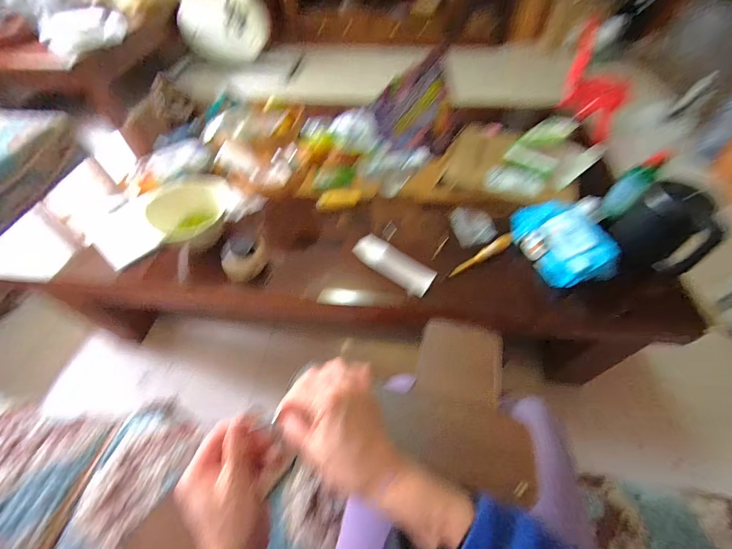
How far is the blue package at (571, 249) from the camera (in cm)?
70.3
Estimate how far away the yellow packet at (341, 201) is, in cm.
82.8
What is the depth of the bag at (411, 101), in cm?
88.9
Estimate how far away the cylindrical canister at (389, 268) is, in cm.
71.3
